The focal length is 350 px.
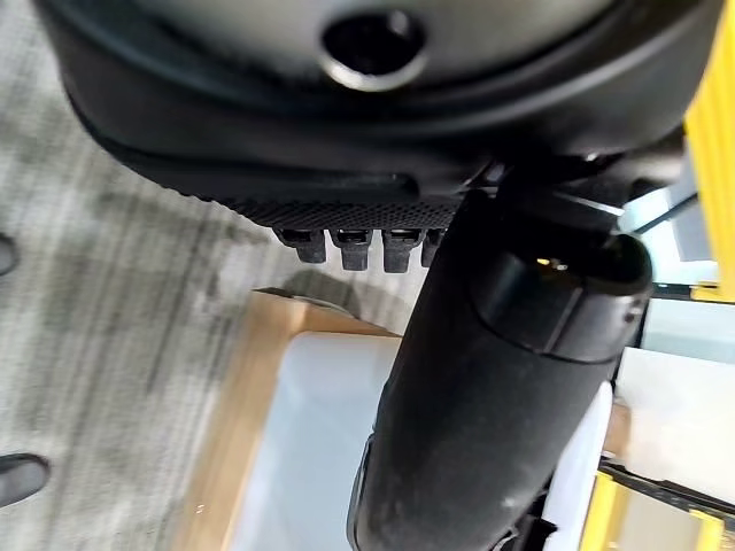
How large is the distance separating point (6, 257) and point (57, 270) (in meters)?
0.05

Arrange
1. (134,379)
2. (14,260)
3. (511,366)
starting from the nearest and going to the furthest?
1. (511,366)
2. (14,260)
3. (134,379)

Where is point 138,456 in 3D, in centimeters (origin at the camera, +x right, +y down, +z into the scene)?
(-36.3, 24.6, 51.4)

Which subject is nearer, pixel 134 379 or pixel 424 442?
pixel 424 442

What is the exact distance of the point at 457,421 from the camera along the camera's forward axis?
0.07 metres

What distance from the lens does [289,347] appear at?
1.605 feet

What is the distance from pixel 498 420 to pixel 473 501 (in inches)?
0.92

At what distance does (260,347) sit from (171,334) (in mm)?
129

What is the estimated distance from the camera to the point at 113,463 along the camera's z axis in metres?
0.49

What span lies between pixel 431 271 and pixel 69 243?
0.56m

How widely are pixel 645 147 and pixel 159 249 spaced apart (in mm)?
585

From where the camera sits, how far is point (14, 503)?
16.94 inches

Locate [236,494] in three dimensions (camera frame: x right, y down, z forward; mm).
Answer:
(-210, 291, 496)

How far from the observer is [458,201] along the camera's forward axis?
0.07 meters

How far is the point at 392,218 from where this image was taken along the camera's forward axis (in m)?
0.10

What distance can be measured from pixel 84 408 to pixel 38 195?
0.925 ft

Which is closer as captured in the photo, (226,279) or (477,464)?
(477,464)

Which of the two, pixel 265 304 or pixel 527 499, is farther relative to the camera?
pixel 265 304

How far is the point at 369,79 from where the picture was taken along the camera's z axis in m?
0.05

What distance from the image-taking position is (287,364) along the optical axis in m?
0.48

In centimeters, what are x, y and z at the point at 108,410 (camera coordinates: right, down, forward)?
(-38.6, 16.8, 48.7)

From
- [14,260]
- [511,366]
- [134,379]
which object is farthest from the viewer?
[134,379]

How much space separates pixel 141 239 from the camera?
0.49m
